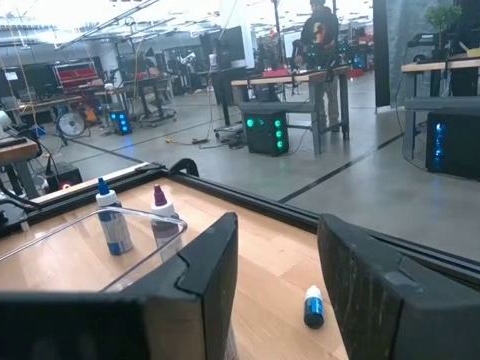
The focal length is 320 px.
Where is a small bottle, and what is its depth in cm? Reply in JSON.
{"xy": [313, 304], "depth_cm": 31.1}
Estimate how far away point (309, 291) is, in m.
0.332
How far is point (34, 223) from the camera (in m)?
0.646
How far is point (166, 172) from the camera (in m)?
0.798
